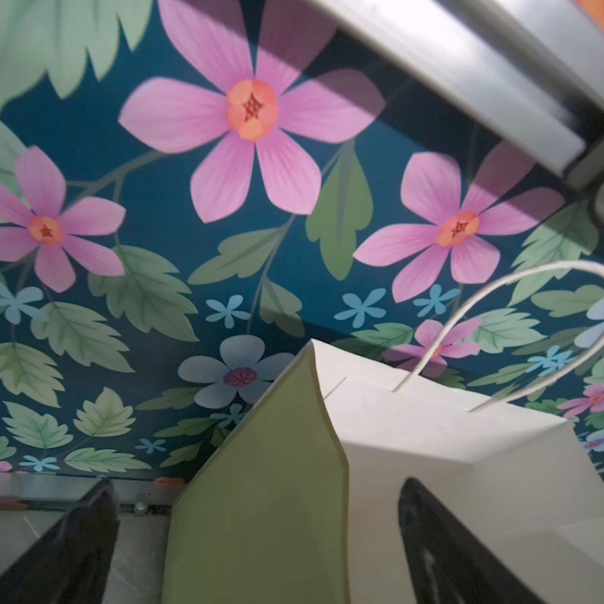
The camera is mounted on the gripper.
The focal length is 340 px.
What's the approach-axis offset to the paper bag located at (x=296, y=464) from the fingertips?
5.0 cm
In order to align with the paper bag located at (x=296, y=464), should the arm translate left or right?
Right
